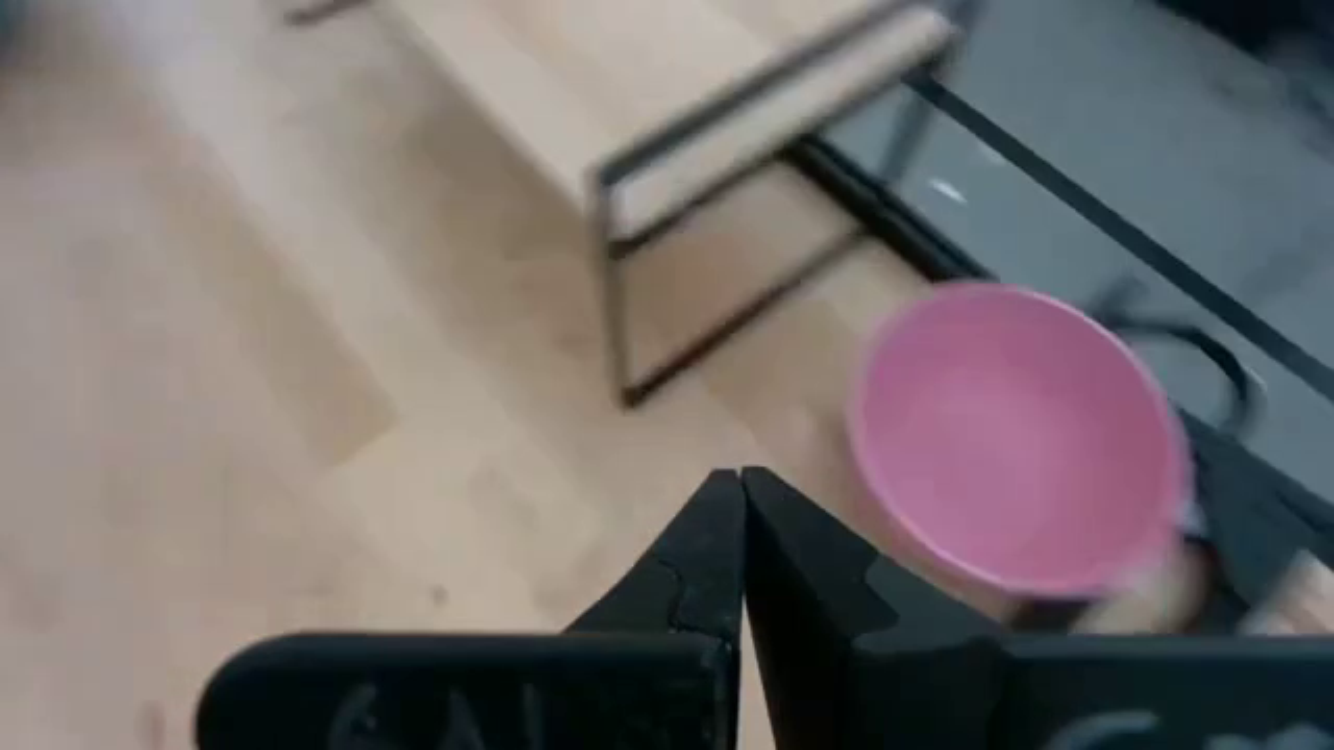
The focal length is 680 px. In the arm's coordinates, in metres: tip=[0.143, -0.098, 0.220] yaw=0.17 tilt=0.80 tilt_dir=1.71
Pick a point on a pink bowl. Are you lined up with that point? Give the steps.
Pink bowl: at (1016, 426)
Going straight down, the gripper lands at: (676, 625)
Error right in the image ≈ 0.185 m
Error up in the image ≈ 0.103 m
Image right, in the arm's axes = (cos(yaw), sin(yaw)) = (cos(0.17), sin(0.17)) = (0.986, 0.169)
Image up, in the arm's axes = (-sin(yaw), cos(yaw)) = (-0.169, 0.986)
Move = error right * image right + error up * image up = 0.185 * (0.986, 0.169) + 0.103 * (-0.169, 0.986) = (0.165, 0.133) m
Goal = tip + move = (0.143, -0.098) + (0.165, 0.133) = (0.308, 0.035) m
Length of the move = sqrt(0.165^2 + 0.133^2) = 0.212 m
Lined up (within 0.02 m)? 0.212 >= 0.02, so no
